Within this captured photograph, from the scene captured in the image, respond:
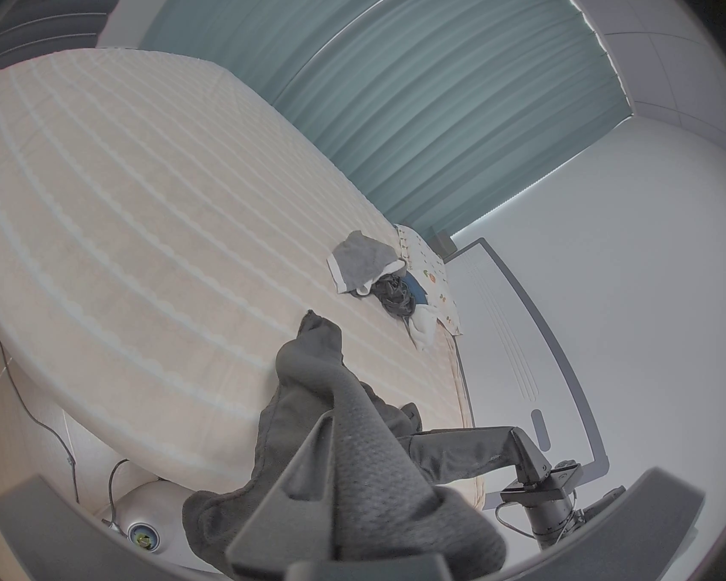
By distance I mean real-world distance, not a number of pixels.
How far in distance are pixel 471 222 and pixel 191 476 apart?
2.088m

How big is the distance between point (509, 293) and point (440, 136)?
1163 millimetres

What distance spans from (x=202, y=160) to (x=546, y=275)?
1425 mm

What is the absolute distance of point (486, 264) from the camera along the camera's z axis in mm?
1282

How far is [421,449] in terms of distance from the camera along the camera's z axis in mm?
230

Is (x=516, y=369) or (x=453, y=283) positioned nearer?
(x=516, y=369)

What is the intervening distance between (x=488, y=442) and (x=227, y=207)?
1.903 feet

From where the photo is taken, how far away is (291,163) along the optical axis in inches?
29.57

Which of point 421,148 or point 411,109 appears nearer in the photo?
point 411,109

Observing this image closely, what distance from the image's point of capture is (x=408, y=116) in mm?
1293

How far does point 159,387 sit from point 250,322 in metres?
0.163

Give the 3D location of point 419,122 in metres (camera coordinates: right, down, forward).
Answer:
(0.408, -1.159, 1.312)

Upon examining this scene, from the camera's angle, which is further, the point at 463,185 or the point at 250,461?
the point at 463,185

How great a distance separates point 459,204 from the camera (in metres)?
1.672

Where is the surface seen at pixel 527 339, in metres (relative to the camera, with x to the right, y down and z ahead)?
(0.714, 0.201, 0.823)

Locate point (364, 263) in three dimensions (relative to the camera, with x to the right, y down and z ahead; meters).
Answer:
(0.004, -0.069, 0.578)

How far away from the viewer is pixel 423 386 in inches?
25.26

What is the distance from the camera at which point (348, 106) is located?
127.3 centimetres

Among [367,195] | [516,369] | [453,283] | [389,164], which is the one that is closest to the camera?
[516,369]

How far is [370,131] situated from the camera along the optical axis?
54.20 inches

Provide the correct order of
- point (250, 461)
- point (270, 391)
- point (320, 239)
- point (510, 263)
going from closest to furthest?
point (250, 461), point (270, 391), point (320, 239), point (510, 263)

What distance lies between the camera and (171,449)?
150mm

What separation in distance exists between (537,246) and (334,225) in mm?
1174
